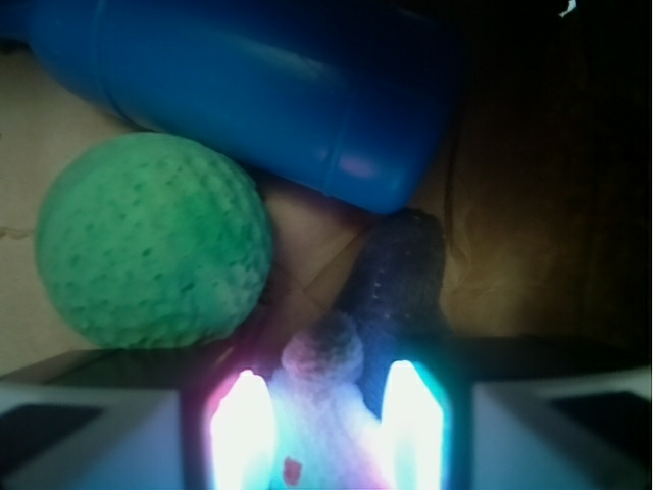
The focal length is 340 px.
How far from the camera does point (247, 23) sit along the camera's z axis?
0.060m

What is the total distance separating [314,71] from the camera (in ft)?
0.196

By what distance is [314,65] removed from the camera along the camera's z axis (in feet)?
0.196

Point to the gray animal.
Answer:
(332,409)

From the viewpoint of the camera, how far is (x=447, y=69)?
0.060 meters

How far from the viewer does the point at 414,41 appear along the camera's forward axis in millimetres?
59

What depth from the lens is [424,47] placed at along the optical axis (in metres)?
0.059
